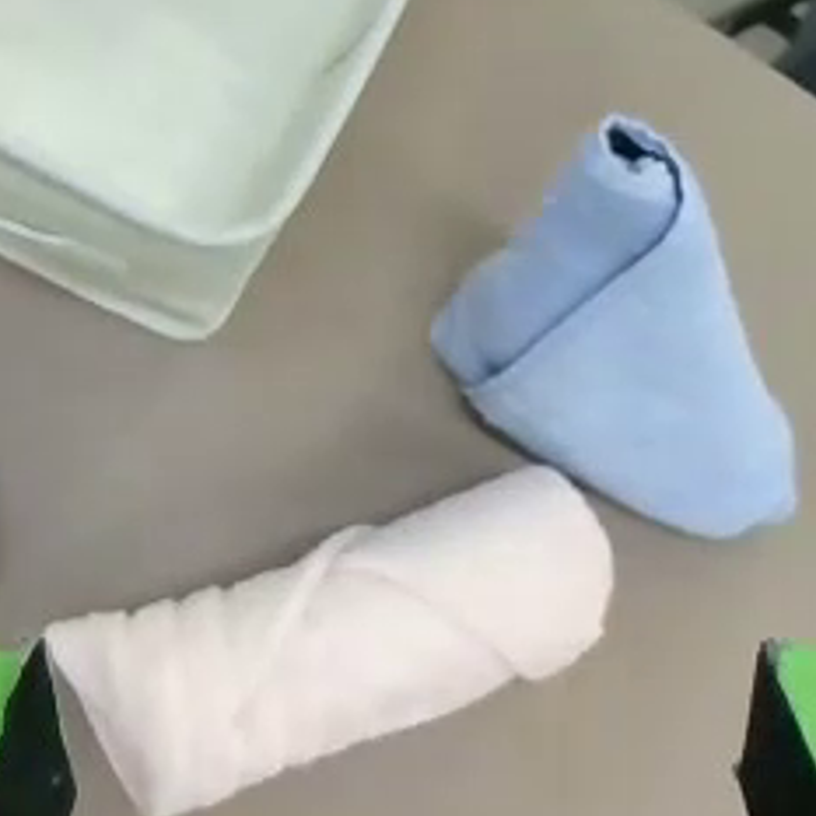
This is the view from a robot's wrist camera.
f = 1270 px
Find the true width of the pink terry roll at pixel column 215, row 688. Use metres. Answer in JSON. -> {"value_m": 0.079}
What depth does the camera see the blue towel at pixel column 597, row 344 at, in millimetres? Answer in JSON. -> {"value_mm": 477}
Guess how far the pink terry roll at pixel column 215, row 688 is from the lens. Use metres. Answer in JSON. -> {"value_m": 0.448}
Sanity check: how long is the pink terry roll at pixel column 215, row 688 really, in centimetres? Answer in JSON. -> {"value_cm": 21.6}
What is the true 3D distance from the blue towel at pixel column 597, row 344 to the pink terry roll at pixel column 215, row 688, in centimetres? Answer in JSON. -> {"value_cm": 19.2}
